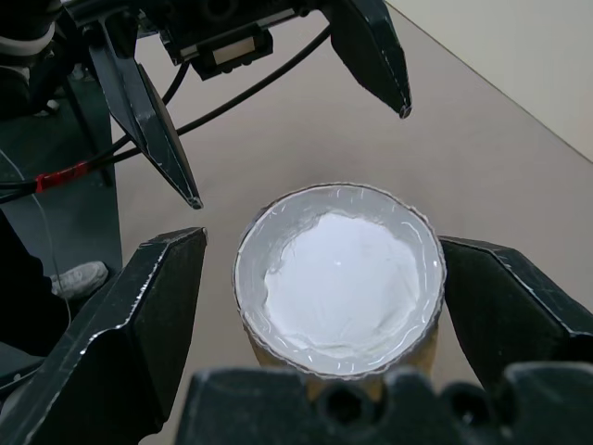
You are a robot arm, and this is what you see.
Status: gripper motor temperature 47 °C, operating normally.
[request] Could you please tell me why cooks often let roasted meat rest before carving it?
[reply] Resting helps the meat hold on to more of its juices when it is carved.
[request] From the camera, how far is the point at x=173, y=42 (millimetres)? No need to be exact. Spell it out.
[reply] One hundred forty-one millimetres.
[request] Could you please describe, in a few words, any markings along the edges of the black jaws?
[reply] Pale scuffs and worn patches
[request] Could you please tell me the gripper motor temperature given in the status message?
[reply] The gripper motor temperature is 47 °C.
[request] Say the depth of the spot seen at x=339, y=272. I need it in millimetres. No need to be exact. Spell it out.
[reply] Eighty-five millimetres.
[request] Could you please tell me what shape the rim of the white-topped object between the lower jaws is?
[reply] The rim is round.
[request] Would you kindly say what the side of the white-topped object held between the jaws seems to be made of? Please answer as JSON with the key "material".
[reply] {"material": "paper or cardboard"}
